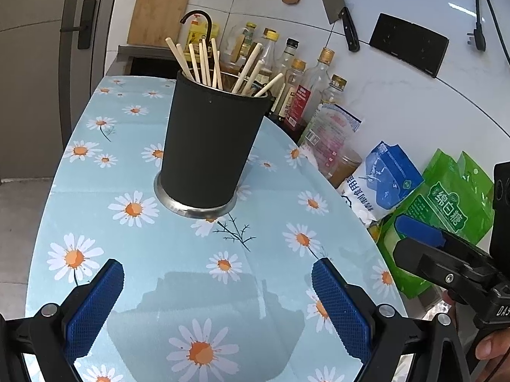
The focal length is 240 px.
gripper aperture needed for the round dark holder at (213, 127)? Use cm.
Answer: About 9.7 cm, judging by the image.
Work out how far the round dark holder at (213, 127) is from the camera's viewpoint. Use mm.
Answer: About 226 mm from the camera.
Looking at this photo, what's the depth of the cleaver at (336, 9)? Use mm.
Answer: The depth is 396 mm.
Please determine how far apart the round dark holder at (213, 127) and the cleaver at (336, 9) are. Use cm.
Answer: Close to 52.2 cm.
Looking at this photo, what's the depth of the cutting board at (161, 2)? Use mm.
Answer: It's about 838 mm away.
